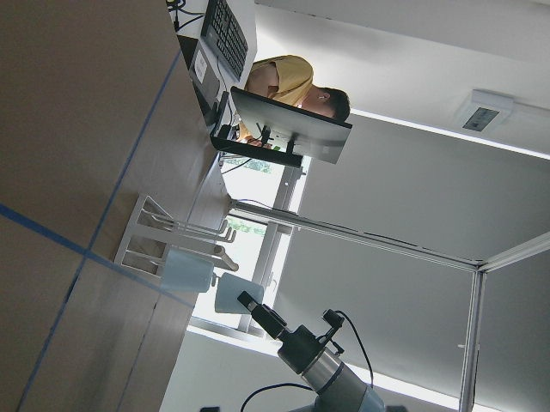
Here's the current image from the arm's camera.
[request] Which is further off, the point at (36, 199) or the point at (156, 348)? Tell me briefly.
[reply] The point at (156, 348).
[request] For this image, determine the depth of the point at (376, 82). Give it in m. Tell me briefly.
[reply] It's about 2.60 m away.
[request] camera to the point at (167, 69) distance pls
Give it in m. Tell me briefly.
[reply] It's roughly 0.70 m from the lens.
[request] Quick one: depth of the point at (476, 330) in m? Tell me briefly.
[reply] Roughly 1.28 m from the viewpoint.
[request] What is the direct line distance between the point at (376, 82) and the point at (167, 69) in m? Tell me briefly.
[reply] 2.16 m or so.
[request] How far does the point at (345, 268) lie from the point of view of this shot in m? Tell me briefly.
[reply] It's roughly 2.64 m from the lens.
